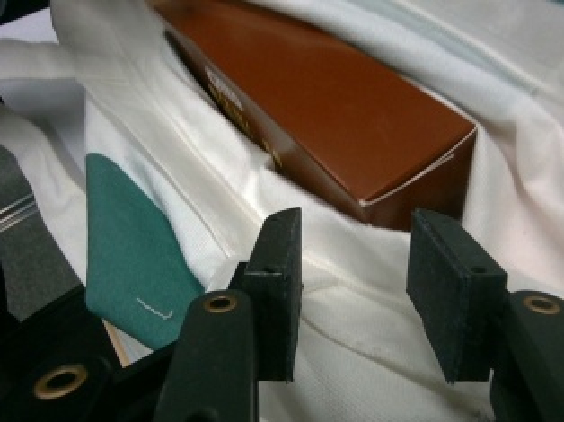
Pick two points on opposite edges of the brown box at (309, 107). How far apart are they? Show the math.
Real size ≈ 6.2 cm
Edges: (276, 163), (348, 45)
Apparent size = √((348 − 276)² + (163 − 45)²) = 138 px
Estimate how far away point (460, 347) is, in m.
0.074
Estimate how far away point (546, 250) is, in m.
0.156
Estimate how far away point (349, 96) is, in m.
0.156
